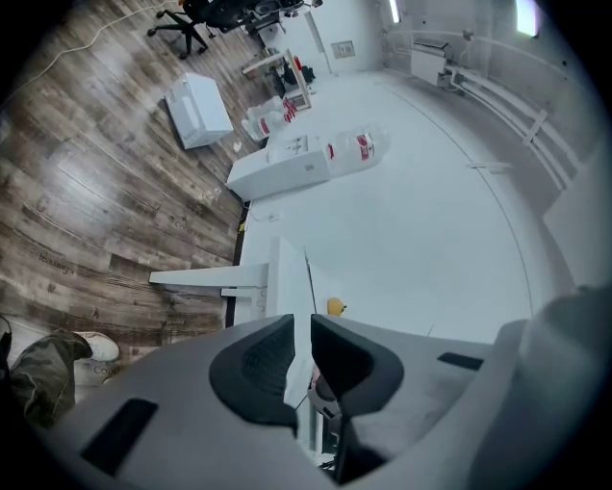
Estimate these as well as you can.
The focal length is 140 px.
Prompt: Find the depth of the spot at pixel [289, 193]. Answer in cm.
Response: 117.8 cm

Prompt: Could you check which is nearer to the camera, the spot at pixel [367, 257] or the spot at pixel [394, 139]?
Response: the spot at pixel [367, 257]

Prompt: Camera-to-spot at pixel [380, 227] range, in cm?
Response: 83.4 cm

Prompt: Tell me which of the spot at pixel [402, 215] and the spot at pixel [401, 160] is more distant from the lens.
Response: the spot at pixel [401, 160]

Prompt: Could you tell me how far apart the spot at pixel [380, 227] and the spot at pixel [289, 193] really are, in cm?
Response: 76.3 cm

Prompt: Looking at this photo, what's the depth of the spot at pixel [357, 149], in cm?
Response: 90.0 cm

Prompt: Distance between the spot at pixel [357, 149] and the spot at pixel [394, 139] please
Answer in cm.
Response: 57.7 cm

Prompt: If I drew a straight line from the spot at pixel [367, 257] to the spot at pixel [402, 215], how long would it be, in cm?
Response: 36.8 cm

